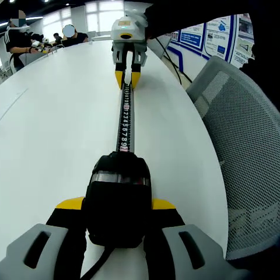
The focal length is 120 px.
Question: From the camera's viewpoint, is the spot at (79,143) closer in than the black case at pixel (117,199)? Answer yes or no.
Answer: no

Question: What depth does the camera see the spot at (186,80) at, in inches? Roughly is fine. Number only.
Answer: 91

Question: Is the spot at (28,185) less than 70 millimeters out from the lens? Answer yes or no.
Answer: no

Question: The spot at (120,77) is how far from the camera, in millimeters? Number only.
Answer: 280

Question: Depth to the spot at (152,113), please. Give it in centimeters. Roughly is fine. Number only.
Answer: 25

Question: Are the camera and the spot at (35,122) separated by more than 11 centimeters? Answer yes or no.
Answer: yes

